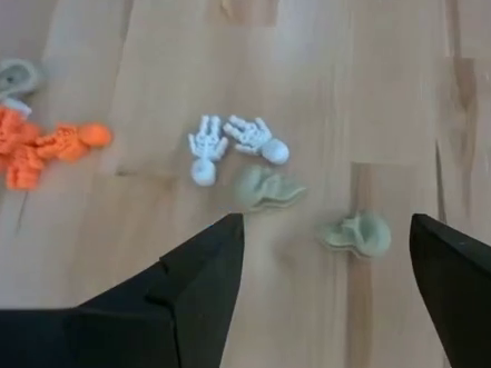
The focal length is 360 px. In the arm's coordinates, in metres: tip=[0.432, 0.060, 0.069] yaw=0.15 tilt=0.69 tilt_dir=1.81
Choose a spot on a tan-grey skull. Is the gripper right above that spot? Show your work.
Tan-grey skull: pixel (357, 235)
Where the gripper would land: (332, 257)
Offset right in the picture ≈ 0.013 m
Offset up in the picture ≈ 0.010 m
Picture right, in the arm's axes = (cos(yaw), sin(yaw)) = (cos(0.15), sin(0.15)) = (0.989, 0.149)
Picture up, in the arm's axes = (-sin(yaw), cos(yaw)) = (-0.149, 0.989)
Move = offset right × picture right + offset up × picture up = 0.013 × (0.989, 0.149) + 0.010 × (-0.149, 0.989) = (0.011, 0.012) m
New position = tip + move = (0.432, 0.060) + (0.011, 0.012) = (0.443, 0.072) m
Distance to move = √(0.011² + 0.012²) = 0.016 m
Lined up (within 0.02 m)? 0.016 < 0.02, so yes
